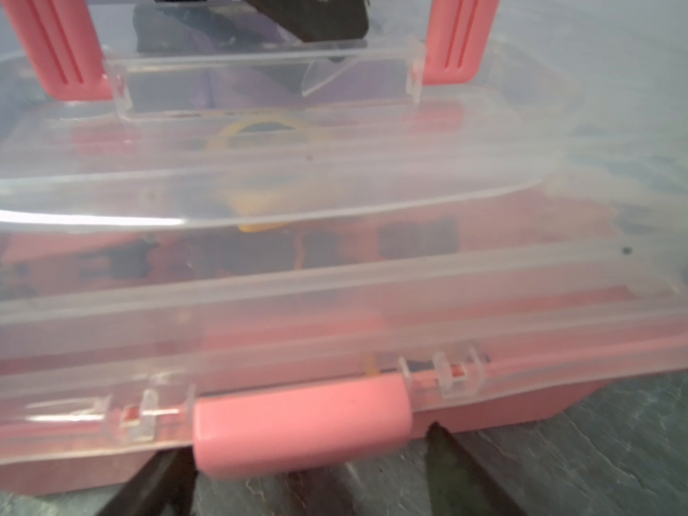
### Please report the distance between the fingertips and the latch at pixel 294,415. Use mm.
Approximately 31 millimetres

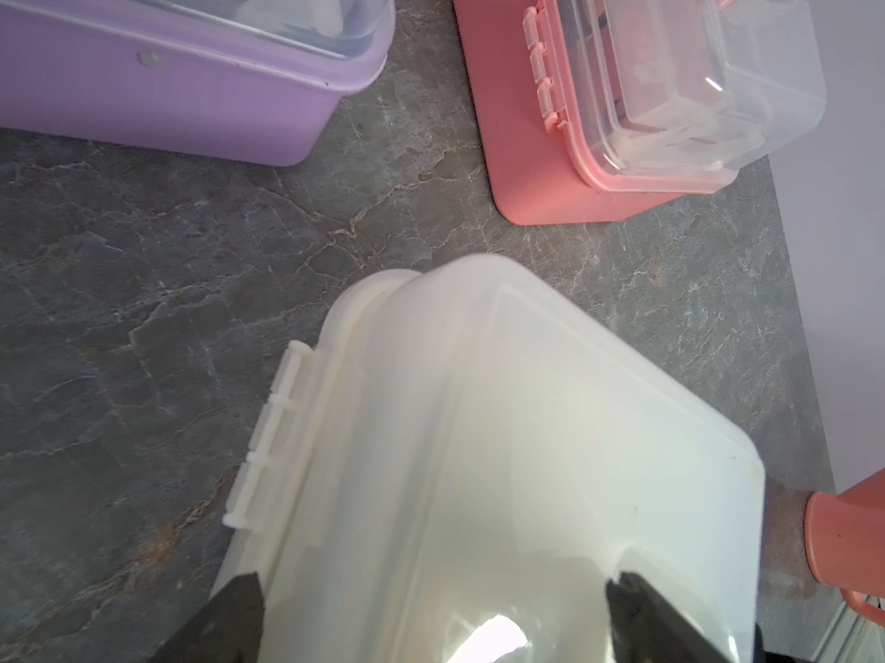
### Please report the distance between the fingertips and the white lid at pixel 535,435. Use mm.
Approximately 43 millimetres

